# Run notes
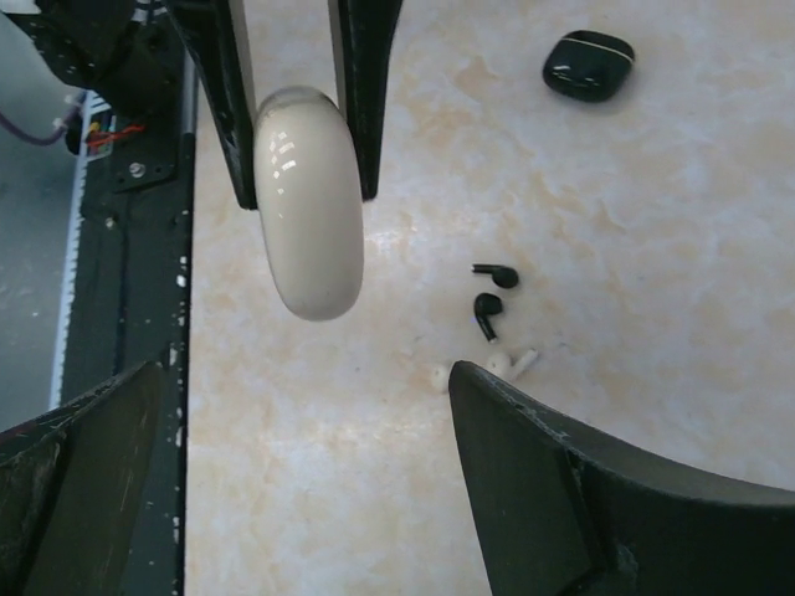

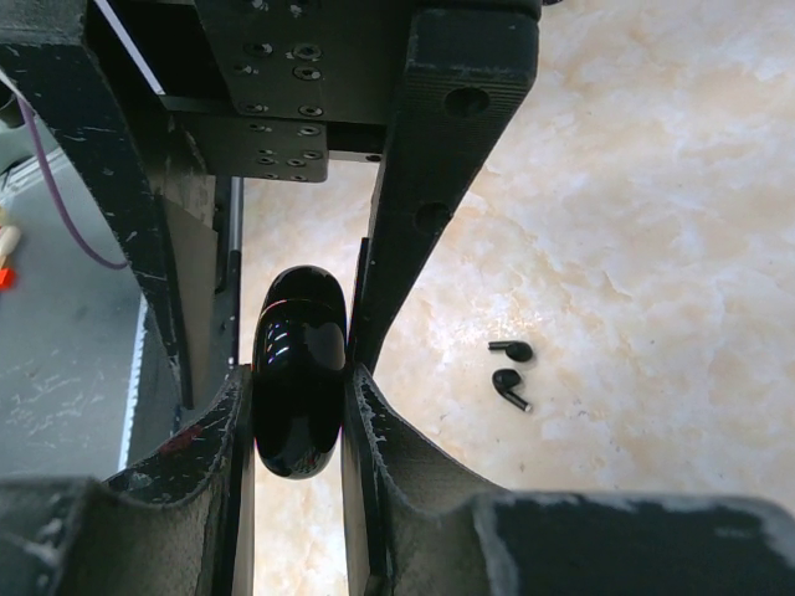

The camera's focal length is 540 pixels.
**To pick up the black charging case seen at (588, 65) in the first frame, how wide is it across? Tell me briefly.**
About 5.2 cm, judging by the image.

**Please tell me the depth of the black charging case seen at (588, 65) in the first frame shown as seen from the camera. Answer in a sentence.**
That's 35.1 cm.

